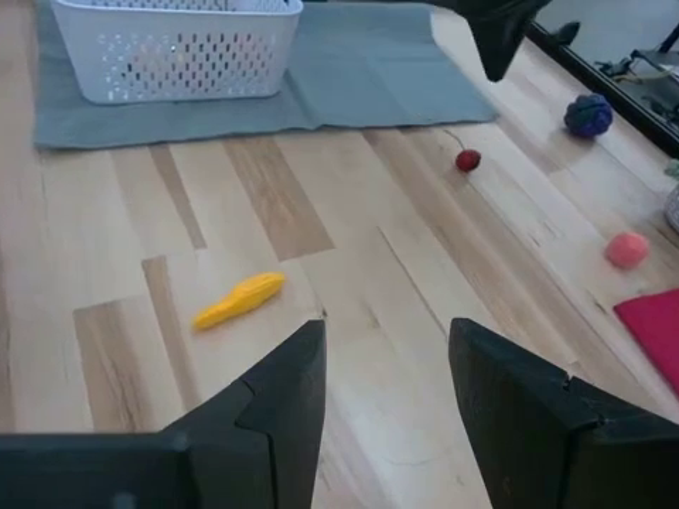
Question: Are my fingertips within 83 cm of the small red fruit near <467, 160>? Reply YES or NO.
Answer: YES

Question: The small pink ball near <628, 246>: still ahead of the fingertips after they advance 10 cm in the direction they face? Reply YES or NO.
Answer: YES

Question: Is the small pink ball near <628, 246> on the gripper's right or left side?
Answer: right

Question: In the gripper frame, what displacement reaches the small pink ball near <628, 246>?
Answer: right 23.8 cm, down 7.6 cm, forward 28.3 cm

